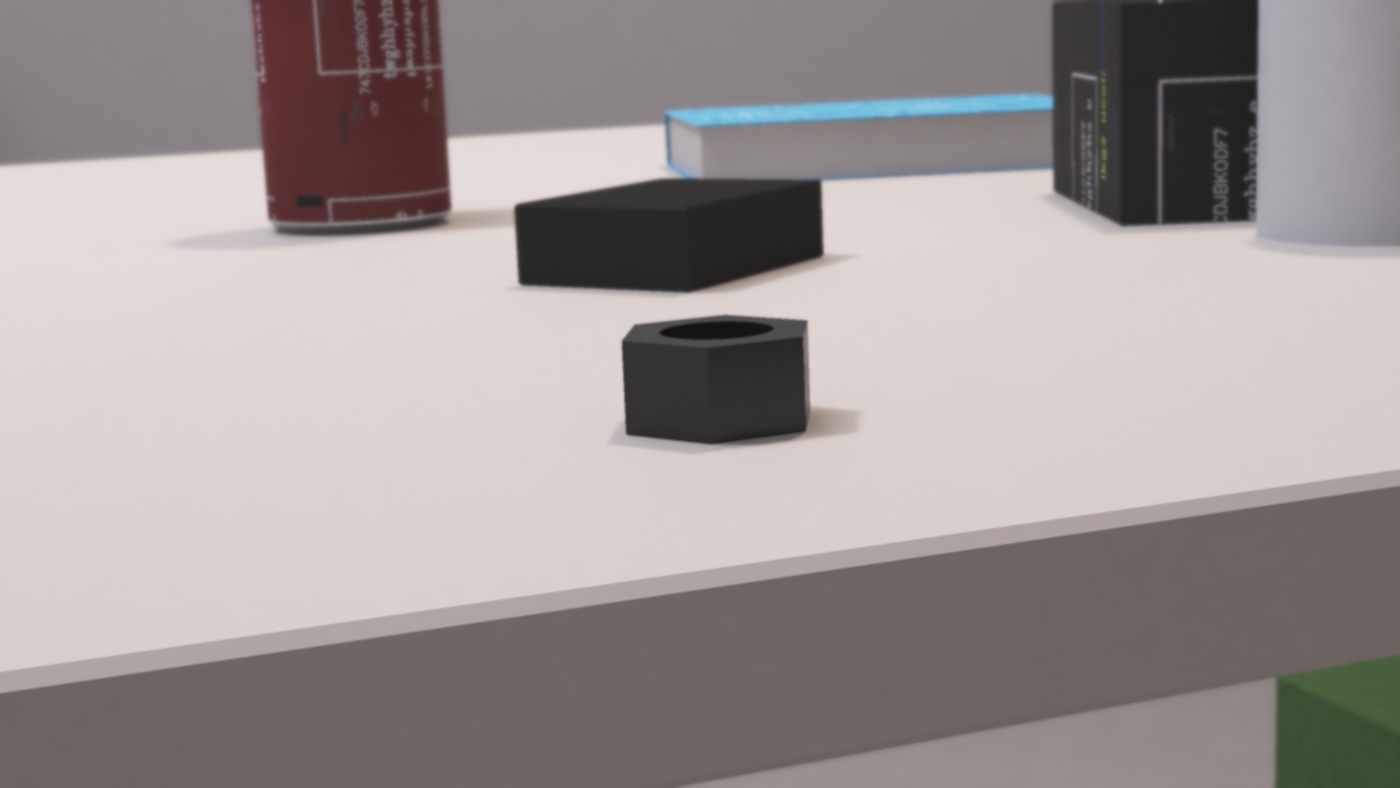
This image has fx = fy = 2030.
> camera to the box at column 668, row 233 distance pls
21.0 inches
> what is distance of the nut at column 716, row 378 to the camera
13.7 inches
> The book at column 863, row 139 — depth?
33.4 inches
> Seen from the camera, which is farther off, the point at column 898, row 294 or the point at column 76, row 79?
The point at column 76, row 79
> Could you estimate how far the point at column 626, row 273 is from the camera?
21.4 inches
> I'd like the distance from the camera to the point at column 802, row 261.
23.2 inches
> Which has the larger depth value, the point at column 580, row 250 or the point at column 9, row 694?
The point at column 580, row 250
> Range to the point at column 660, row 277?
21.2 inches
